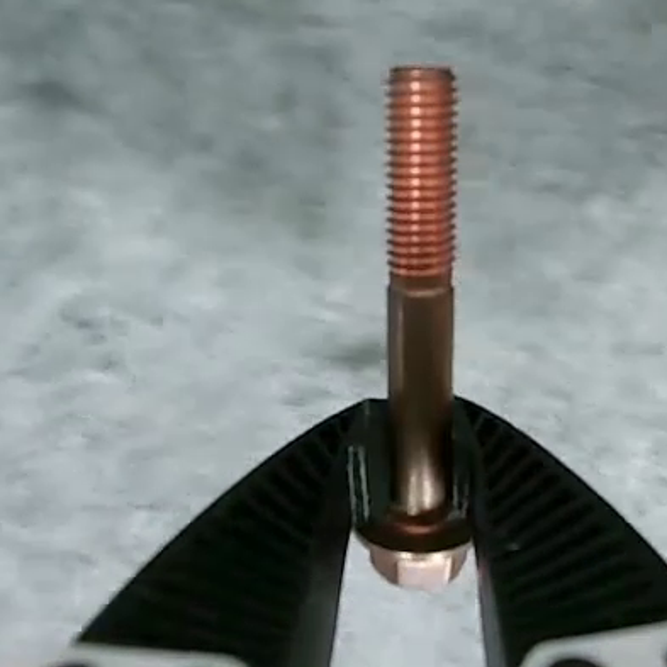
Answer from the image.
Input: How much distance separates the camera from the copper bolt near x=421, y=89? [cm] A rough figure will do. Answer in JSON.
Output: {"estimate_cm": 11}
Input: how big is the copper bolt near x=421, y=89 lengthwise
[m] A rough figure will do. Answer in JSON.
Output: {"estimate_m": 0.07}
